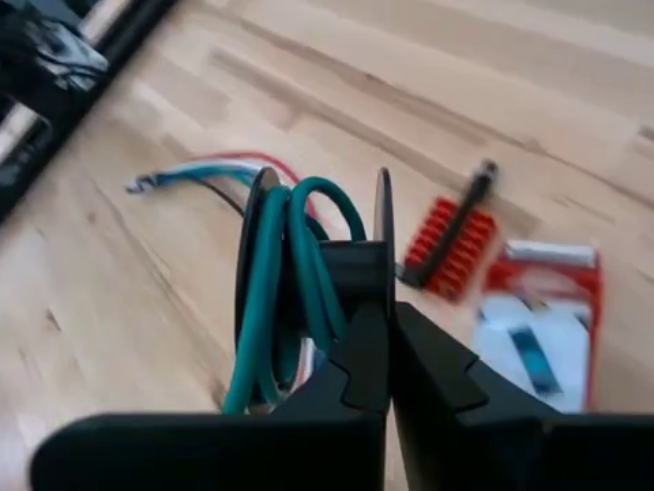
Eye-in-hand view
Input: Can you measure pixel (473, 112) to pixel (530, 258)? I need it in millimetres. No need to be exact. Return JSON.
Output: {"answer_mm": 134}
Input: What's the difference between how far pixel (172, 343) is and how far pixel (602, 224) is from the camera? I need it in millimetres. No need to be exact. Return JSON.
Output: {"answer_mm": 133}
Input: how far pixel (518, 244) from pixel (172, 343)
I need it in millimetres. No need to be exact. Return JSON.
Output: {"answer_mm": 303}
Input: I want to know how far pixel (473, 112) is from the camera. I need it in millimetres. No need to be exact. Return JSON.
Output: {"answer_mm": 339}
